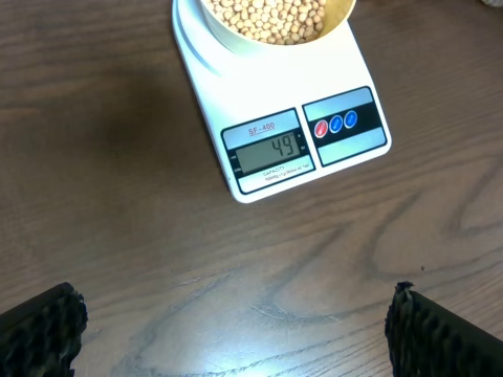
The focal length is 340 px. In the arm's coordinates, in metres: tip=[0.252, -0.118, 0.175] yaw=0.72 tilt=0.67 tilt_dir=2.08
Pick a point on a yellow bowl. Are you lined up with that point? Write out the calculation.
Yellow bowl: at (239, 43)
Spot straight below the gripper: (202, 275)
Offset right in the picture: about 0.016 m
Offset up in the picture: about 0.158 m
Picture right, in the arm's axes = (cos(yaw), sin(yaw)) = (cos(0.72), sin(0.72)) = (0.752, 0.659)
Picture up, in the arm's axes = (-sin(yaw), cos(yaw)) = (-0.659, 0.752)
Move = offset right * picture right + offset up * picture up = 0.016 * (0.752, 0.659) + 0.158 * (-0.659, 0.752) = (-0.092, 0.129) m
Target = tip + move = (0.252, -0.118) + (-0.092, 0.129) = (0.160, 0.011) m
Distance to move = sqrt((-0.092)^2 + 0.129^2) = 0.158 m
Lined up (within 0.02 m)? 0.158 >= 0.02, so no
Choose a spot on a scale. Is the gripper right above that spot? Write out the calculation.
Scale: at (292, 109)
Spot straight below the gripper: (202, 275)
Offset right in the picture: about 0.069 m
Offset up in the picture: about 0.135 m
Picture right, in the arm's axes = (cos(yaw), sin(yaw)) = (cos(0.72), sin(0.72)) = (0.752, 0.659)
Picture up, in the arm's axes = (-sin(yaw), cos(yaw)) = (-0.659, 0.752)
Move = offset right * picture right + offset up * picture up = 0.069 * (0.752, 0.659) + 0.135 * (-0.659, 0.752) = (-0.037, 0.147) m
Target = tip + move = (0.252, -0.118) + (-0.037, 0.147) = (0.215, 0.029) m
Distance to move = sqrt((-0.037)^2 + 0.147^2) = 0.152 m
Lined up (within 0.02 m)? 0.152 >= 0.02, so no
